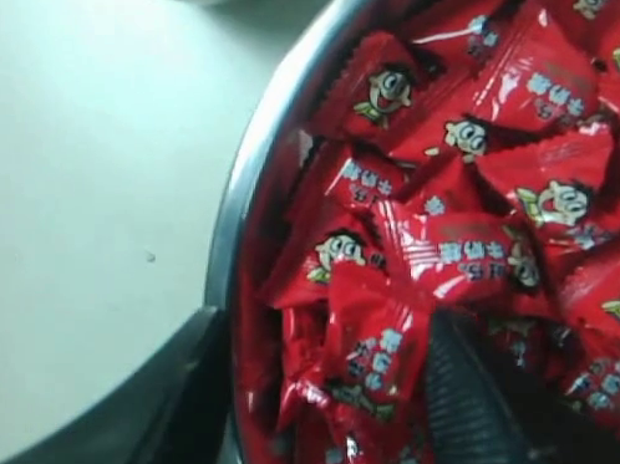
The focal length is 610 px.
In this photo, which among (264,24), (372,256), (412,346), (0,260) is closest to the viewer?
(412,346)

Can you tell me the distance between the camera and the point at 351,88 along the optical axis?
0.15 m

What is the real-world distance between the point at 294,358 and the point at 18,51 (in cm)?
14.6

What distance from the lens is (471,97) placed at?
146 millimetres

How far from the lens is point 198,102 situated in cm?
19.2

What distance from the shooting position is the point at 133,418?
0.08 meters

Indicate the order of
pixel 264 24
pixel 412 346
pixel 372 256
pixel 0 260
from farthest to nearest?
pixel 0 260 > pixel 264 24 > pixel 372 256 > pixel 412 346

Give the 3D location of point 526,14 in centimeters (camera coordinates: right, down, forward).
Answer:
(5.1, -5.2, 14.1)

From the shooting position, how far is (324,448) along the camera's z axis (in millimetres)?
155

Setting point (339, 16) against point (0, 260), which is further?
point (0, 260)

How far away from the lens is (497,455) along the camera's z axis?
0.08 m

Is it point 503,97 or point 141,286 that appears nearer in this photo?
point 503,97

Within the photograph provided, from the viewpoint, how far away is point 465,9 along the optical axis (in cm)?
14.4

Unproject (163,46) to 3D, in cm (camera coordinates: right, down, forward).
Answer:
(-4.7, -5.9, 19.5)

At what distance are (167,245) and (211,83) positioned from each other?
2.10 inches

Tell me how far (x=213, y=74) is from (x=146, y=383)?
124 mm

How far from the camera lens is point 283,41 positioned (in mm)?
182

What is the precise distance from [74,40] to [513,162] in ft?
0.49

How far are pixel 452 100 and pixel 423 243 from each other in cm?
3.8

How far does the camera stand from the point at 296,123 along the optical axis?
14.8 cm

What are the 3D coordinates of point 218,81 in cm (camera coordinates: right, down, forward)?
(-2.9, -4.7, 19.0)

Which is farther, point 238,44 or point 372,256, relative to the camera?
point 238,44

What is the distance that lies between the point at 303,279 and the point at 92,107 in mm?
104
